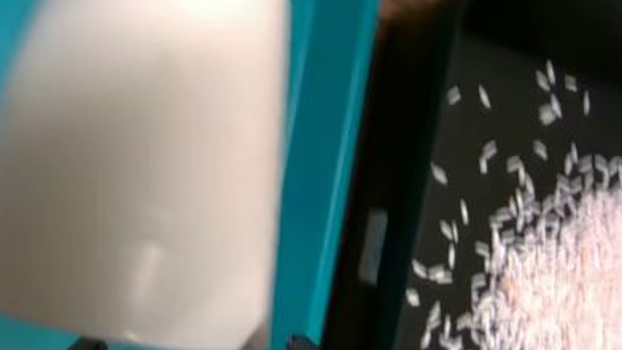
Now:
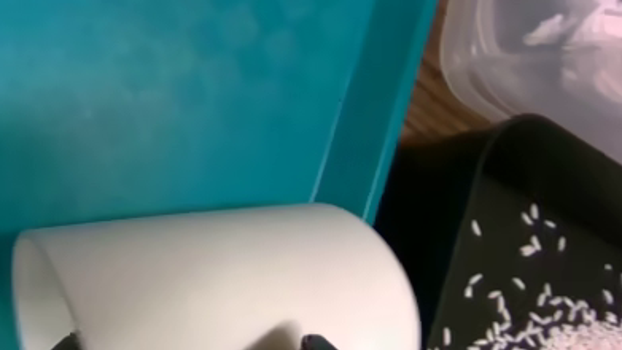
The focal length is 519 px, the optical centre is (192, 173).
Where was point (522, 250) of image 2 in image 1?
[541, 119]
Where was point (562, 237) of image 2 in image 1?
[586, 98]
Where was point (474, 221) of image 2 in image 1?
[482, 93]
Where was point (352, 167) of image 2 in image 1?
[333, 49]
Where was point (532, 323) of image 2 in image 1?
[560, 193]
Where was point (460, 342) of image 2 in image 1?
[479, 220]
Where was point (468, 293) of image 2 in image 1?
[484, 170]
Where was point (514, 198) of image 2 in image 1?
[523, 60]
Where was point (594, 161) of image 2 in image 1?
[601, 0]
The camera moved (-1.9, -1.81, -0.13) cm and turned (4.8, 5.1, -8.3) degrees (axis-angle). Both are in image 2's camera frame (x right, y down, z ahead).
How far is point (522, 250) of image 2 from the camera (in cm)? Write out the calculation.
Same point in image 1: (541, 119)
Lens distortion: small
Without the rotation = (541, 119) rotated by (-4.8, -5.1, 8.3) degrees = (478, 209)
Shift in x = 478 - 522 = -44 px
Pixels from centre = 478 - 192 = 286 px
Depth = (focal length * move right - pixels from centre * move ahead) / shift = (519 * (-1.9) - 286 * (-0.13)) / (-44) = (-986.1 - (-37.18)) / (-44) = -948.92 / (-44) = 21.6 cm
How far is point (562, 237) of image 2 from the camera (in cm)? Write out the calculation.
Same point in image 1: (586, 98)
Lens distortion: small
Without the rotation = (586, 98) rotated by (-4.8, -5.1, 8.3) degrees = (519, 196)
Shift in x = 519 - 562 = -43 px
Pixels from centre = 519 - 192 = 327 px
Depth = (focal length * move right - pixels from centre * move ahead) / shift = (519 * (-1.9) - 327 * (-0.13)) / (-43) = (-986.1 - (-42.51)) / (-43) = -943.59 / (-43) = 21.9 cm
